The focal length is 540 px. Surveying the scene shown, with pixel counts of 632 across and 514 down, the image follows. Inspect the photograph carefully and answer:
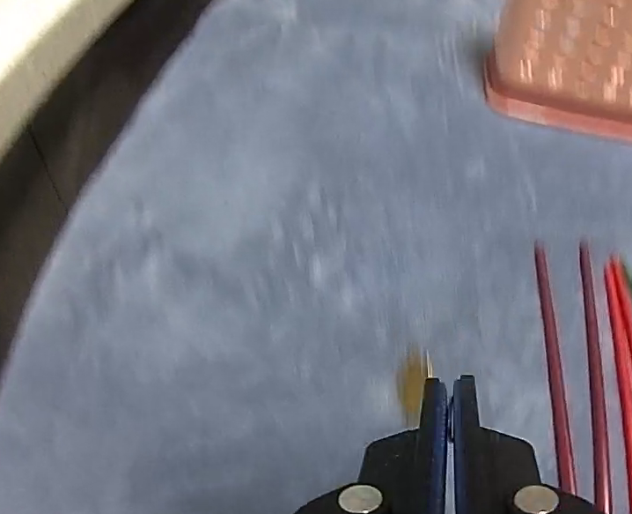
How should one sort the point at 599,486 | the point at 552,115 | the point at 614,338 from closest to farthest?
1. the point at 599,486
2. the point at 614,338
3. the point at 552,115

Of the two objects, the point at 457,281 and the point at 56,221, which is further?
the point at 56,221

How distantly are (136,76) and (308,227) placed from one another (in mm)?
294

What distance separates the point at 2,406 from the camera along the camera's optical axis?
0.756 ft

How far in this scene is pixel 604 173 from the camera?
29.9cm

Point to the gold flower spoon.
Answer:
[414, 385]

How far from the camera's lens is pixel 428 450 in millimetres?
94

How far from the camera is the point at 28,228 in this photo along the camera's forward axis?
0.353m

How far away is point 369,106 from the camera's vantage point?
33.7 centimetres

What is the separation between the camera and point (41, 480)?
210 millimetres

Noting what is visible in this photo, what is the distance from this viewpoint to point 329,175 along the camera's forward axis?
0.993 feet

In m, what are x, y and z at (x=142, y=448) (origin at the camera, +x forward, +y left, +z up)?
(0.218, 0.079, -0.081)

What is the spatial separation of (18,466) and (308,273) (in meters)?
0.174

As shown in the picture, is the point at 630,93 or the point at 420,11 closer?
the point at 630,93

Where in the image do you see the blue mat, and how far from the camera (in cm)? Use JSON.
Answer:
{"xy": [273, 209], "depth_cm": 29.0}

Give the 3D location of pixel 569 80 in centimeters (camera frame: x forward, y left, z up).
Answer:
(30.1, -15.5, 11.3)

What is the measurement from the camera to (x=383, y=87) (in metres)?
0.347

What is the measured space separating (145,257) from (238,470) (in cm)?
12.0

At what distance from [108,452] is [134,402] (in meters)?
0.026
